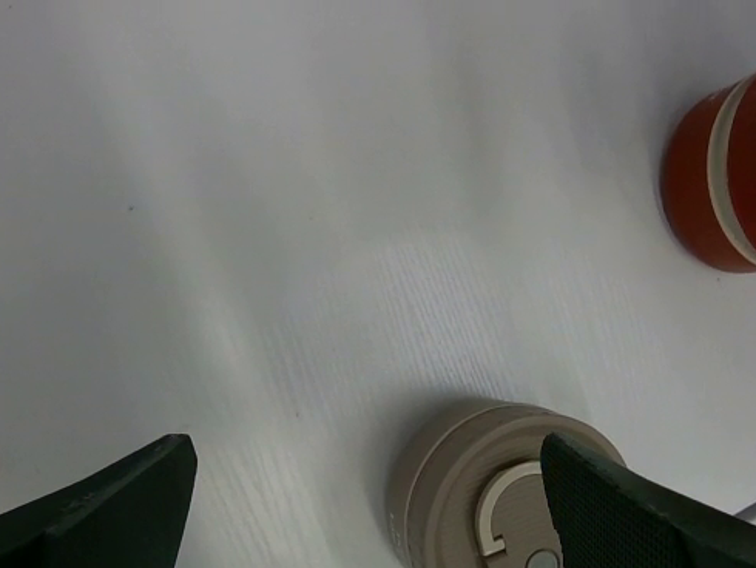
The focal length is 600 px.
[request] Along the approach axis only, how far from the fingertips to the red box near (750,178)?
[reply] 19.7 cm
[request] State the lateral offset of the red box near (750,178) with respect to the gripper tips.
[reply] 20.1 cm right
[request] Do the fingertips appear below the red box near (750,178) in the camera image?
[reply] yes
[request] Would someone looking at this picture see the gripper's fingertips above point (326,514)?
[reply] yes
